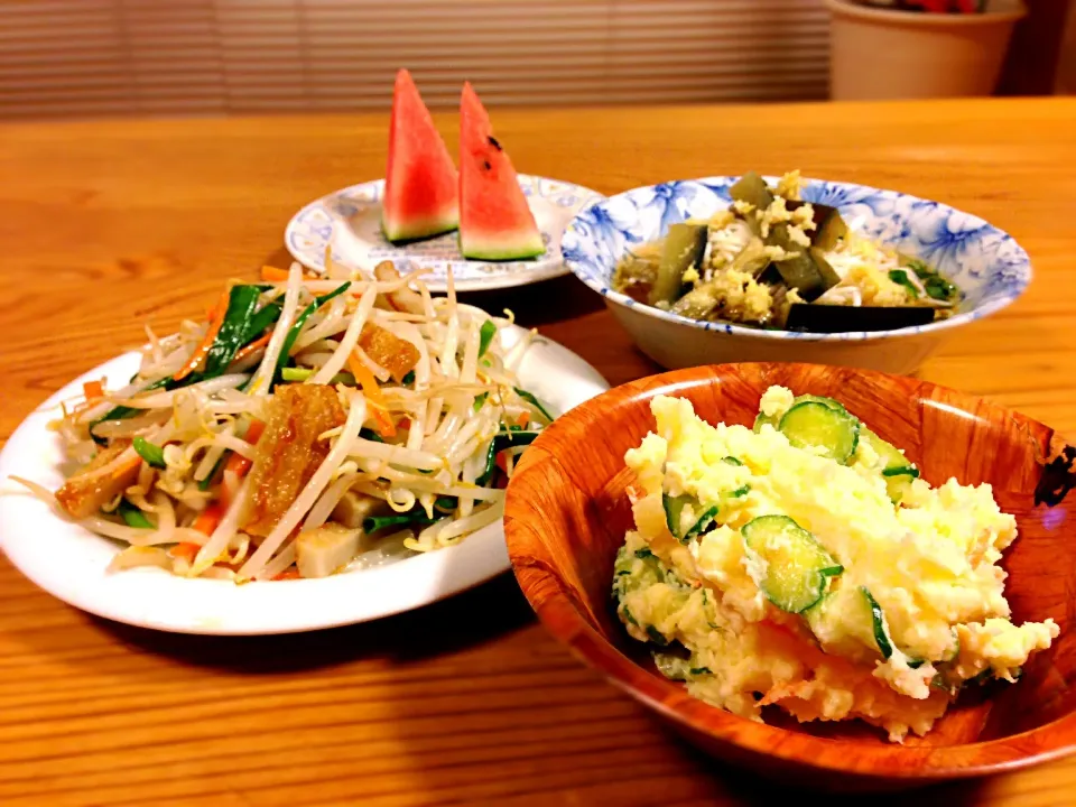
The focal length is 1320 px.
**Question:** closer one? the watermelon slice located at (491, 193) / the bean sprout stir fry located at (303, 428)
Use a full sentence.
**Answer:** Comparing the watermelon slice located at (491, 193) with the bean sprout stir fry located at (303, 428), the nearer to the camera is the bean sprout stir fry.

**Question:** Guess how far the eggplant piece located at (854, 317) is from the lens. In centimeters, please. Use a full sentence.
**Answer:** The range from the camera to the eggplant piece located at (854, 317) is 47.6 centimeters.

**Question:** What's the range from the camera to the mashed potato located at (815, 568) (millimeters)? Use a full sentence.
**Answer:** The depth of the mashed potato located at (815, 568) is 343 millimeters.

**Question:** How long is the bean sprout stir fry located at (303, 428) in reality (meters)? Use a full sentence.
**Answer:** Measured along its longest side, the bean sprout stir fry located at (303, 428) is about 0.174 meters.

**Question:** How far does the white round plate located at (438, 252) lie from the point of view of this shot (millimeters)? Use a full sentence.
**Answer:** The white round plate located at (438, 252) lies at roughly 666 millimeters from the camera.

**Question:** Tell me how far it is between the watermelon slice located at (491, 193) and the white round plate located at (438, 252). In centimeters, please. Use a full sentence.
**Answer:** distance from the watermelon slice located at (491, 193) to the white round plate located at (438, 252) is roughly 4.2 centimeters

